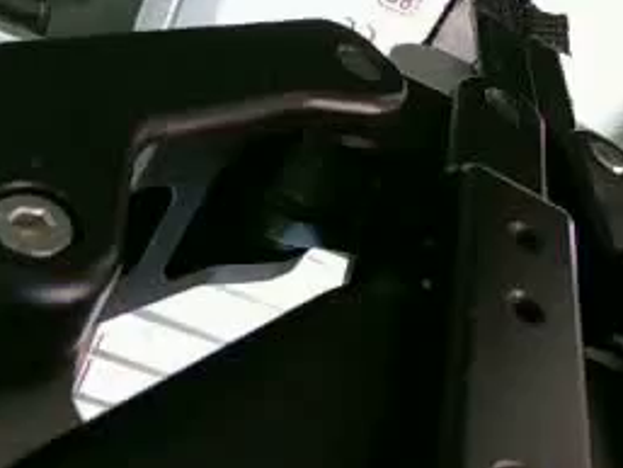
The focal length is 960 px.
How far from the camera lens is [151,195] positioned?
0.10 metres

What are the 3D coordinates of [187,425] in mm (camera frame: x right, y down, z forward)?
(-9, 13, 72)

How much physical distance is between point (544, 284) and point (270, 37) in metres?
0.04

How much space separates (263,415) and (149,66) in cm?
3.9

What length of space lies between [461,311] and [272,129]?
0.03 meters

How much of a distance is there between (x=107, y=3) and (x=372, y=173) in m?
0.18

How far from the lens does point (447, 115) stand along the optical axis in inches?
4.68

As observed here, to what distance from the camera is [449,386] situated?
7.3 cm

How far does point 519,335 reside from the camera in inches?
3.15

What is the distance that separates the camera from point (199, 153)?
0.10 metres

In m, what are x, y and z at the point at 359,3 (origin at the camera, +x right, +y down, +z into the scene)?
(0.011, -0.051, 0.210)

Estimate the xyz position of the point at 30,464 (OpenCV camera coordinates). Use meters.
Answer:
(-0.018, 0.014, 0.066)

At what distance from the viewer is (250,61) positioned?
0.10 m

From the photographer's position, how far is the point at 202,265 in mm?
104

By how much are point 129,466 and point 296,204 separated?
0.155ft

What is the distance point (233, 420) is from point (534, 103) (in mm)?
72

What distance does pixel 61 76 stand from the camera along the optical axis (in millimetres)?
90

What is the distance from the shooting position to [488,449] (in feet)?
0.22
